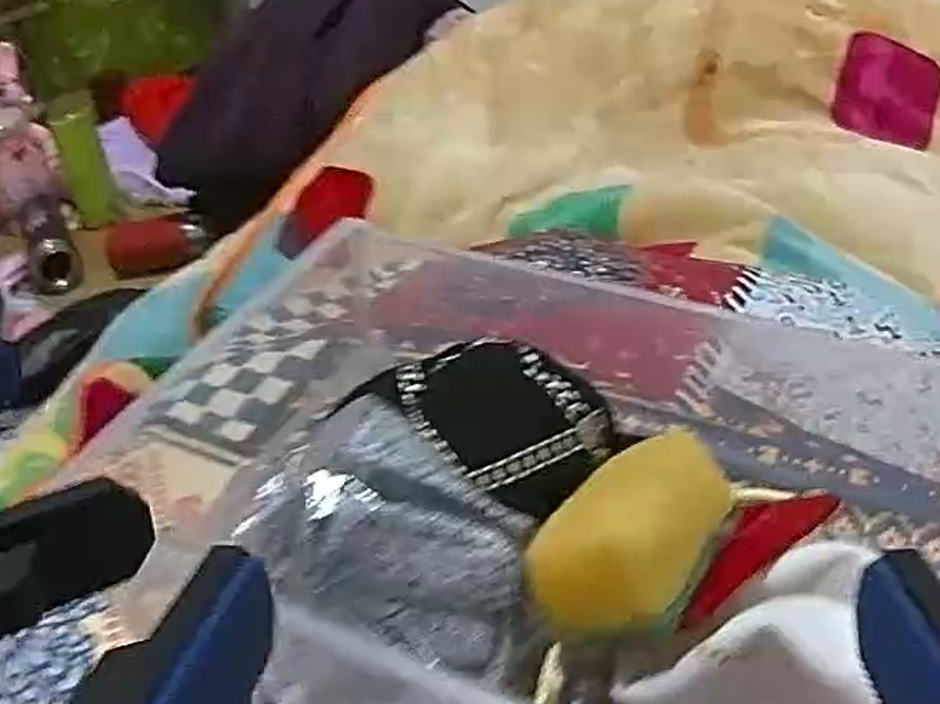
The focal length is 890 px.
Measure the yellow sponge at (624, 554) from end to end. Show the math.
True size ≈ 6.0 cm
Endpoints: (550, 631), (715, 461)
Apparent size = √((715 − 550)² + (631 − 461)²) = 237 px
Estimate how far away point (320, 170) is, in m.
0.73
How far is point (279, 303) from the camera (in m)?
0.30
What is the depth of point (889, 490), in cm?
31.1
